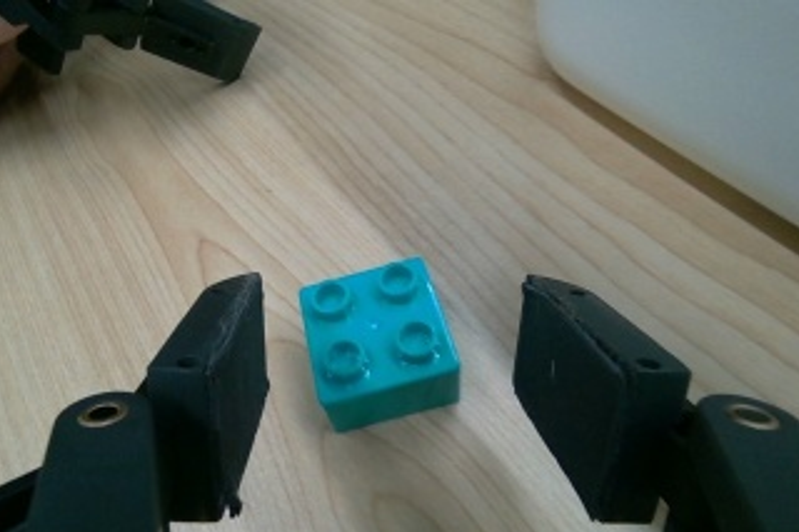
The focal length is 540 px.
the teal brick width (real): 3.1 centimeters
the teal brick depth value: 12.2 centimeters
